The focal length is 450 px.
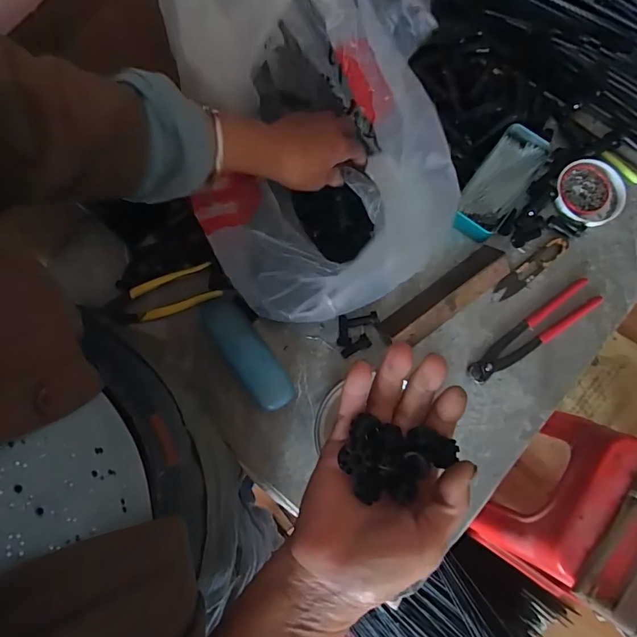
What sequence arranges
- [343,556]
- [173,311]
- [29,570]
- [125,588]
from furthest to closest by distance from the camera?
[173,311]
[343,556]
[125,588]
[29,570]

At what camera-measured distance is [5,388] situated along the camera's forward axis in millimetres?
184

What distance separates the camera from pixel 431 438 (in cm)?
27.3

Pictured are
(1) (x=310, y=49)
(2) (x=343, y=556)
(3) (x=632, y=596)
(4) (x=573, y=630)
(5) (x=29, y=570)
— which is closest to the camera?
(5) (x=29, y=570)

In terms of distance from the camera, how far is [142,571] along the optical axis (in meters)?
0.196

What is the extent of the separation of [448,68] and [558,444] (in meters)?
1.191

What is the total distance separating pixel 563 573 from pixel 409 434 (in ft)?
2.641

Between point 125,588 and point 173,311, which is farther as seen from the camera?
point 173,311

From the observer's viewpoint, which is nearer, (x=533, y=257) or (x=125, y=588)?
(x=125, y=588)

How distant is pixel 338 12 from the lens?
345mm

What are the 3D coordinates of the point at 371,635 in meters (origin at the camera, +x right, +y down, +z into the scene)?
(0.145, 0.871, 1.224)

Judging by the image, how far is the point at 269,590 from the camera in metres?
0.261

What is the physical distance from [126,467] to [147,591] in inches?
2.91

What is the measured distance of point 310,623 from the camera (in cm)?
25.2

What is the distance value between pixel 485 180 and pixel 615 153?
21.3 cm

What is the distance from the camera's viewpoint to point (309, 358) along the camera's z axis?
0.562m

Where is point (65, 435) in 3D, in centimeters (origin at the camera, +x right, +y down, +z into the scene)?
(-12.0, 5.5, 21.0)

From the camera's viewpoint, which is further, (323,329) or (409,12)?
(323,329)

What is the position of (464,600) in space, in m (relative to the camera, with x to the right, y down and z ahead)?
(0.372, 0.717, 1.131)

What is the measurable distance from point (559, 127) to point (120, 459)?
67.4 cm

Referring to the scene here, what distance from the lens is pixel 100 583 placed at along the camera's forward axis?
177 mm

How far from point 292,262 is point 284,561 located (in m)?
0.264

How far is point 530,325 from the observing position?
56.7cm
